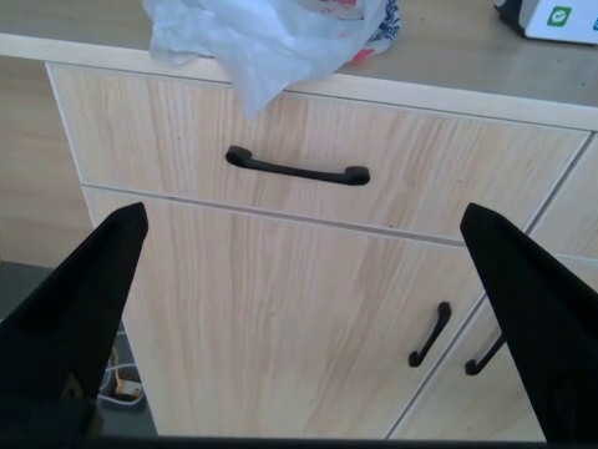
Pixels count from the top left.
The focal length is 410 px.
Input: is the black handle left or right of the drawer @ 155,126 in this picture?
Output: right
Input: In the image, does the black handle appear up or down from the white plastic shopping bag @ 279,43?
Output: down
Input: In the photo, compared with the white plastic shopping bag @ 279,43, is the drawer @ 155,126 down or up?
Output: down
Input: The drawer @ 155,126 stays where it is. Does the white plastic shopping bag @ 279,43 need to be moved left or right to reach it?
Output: left
